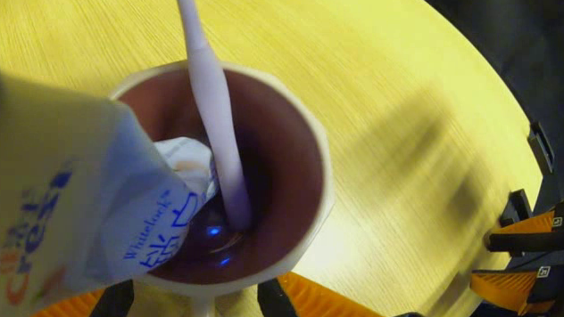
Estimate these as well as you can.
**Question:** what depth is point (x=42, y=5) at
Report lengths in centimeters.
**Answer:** About 18.2 centimeters.

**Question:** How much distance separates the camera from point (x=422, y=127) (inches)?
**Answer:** About 9.8 inches.

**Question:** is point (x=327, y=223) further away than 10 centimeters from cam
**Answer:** Yep.

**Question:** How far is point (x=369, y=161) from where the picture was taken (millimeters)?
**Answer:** About 220 millimeters.

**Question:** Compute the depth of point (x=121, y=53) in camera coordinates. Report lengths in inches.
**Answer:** About 7.5 inches.

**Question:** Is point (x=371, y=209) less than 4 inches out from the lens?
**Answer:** Nope.

